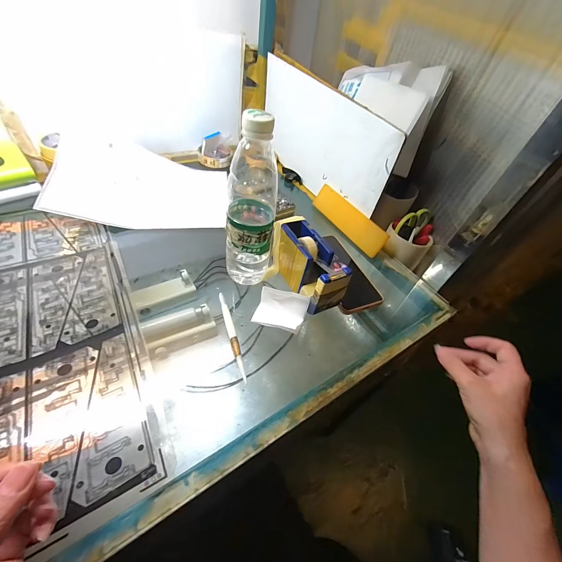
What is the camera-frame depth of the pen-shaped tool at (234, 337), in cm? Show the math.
Edges: (220, 292), (245, 383)
Physical span across the line of sight ≈ 12.1 cm
Apparent span = √((245 − 220)² + (383 − 292)²) = 94 px
Focal length ≈ 270 px
Distance from the camera = focal length × physical span / apparent span = 270 × 12.1 / 94 = 34.8 cm
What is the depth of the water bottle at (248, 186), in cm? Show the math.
Edges: (256, 109), (248, 284)
Physical span across the line of sight ≈ 23.0 cm
Apparent span = √((256 − 248)² + (284 − 109)²) = 175 px
Distance from the camera = focal length × physical span / apparent span = 270 × 23.0 / 175 = 35.5 cm
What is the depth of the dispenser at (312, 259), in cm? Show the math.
Edges: (273, 238), (345, 293)
Physical span across the line of sight ≈ 13.2 cm
Apparent span = √((345 − 273)² + (293 − 238)²) = 91 px
Distance from the camera = focal length × physical span / apparent span = 270 × 13.2 / 91 = 39.2 cm
